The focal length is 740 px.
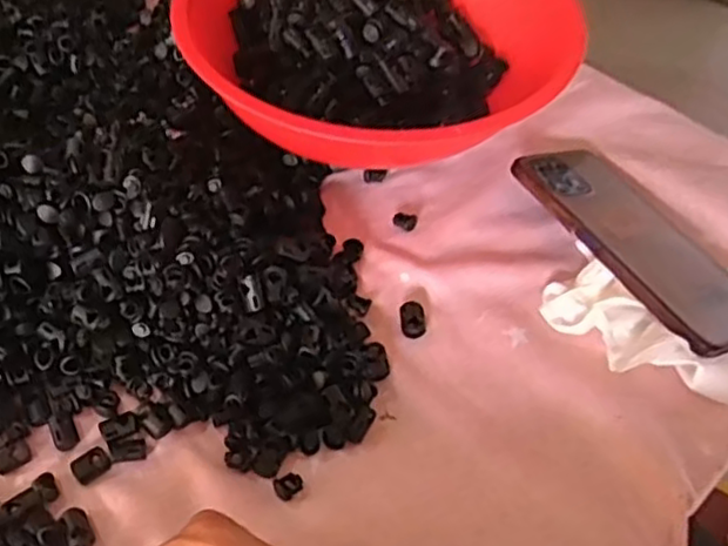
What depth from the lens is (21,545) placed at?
13.04 inches

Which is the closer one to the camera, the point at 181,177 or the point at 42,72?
the point at 181,177

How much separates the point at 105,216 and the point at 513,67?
0.980 ft

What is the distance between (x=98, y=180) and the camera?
398 millimetres

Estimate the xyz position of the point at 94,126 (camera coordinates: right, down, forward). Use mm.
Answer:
(-172, -94, 453)

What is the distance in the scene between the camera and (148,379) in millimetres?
394

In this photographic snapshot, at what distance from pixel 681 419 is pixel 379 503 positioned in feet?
0.570

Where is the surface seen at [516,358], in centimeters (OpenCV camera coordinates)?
(8.2, 5.0, 44.4)

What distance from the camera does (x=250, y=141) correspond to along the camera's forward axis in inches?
18.75

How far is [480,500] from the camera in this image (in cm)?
39.1

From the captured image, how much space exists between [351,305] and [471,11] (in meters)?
0.257

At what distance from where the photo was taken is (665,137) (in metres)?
0.579

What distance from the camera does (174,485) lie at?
0.365m

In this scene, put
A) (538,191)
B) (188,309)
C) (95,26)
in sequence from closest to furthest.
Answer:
(188,309)
(538,191)
(95,26)

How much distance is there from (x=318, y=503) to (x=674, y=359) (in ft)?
0.687

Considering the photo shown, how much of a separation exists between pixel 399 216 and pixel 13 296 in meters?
0.245

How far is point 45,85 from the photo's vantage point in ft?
1.678

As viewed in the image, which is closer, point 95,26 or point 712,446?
point 712,446

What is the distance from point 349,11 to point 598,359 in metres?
0.271

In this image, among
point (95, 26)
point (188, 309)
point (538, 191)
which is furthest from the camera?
point (95, 26)

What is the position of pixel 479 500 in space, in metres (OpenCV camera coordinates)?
(0.056, 0.117, 0.391)

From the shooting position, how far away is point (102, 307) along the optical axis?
0.389 m
